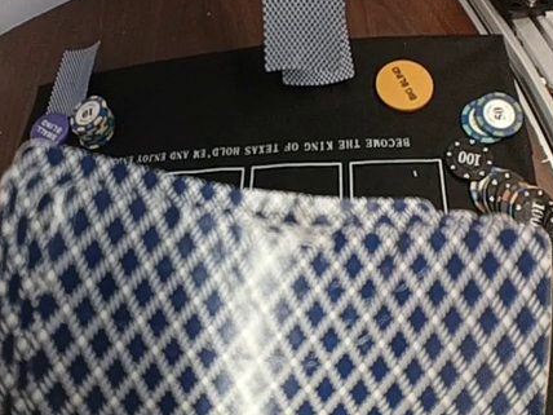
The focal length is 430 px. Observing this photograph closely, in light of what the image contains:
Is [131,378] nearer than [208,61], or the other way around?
[131,378]

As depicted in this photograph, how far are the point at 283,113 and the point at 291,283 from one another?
1.058 feet

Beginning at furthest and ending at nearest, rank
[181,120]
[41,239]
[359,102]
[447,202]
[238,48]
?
[238,48] → [181,120] → [359,102] → [447,202] → [41,239]

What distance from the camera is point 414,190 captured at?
30.9 cm

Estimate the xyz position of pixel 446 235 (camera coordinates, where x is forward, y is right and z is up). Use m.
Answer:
(0.050, 0.021, -0.003)

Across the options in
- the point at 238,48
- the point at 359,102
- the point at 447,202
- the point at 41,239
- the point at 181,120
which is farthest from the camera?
the point at 238,48

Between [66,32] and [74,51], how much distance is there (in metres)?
0.090

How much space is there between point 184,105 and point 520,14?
0.341 meters

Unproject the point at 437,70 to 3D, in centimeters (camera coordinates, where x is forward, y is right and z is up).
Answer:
(34.2, 13.8, 11.6)

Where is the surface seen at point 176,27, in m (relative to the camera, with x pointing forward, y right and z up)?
(0.444, -0.109, 0.199)

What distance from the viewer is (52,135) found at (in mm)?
402

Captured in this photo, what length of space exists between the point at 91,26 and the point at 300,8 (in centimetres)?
32.3

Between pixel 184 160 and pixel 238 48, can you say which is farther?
pixel 238 48

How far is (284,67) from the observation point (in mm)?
328

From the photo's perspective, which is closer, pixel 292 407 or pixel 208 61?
pixel 292 407

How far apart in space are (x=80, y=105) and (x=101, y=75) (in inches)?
2.71

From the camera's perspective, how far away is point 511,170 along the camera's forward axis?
0.296 metres

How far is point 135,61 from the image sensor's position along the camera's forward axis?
0.434 meters

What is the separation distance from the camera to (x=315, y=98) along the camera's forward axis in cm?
35.7

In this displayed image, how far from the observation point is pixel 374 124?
1.105 feet

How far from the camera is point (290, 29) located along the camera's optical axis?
0.314 meters

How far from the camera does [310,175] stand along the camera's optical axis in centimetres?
33.1

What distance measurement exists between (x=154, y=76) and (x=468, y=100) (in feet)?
0.962
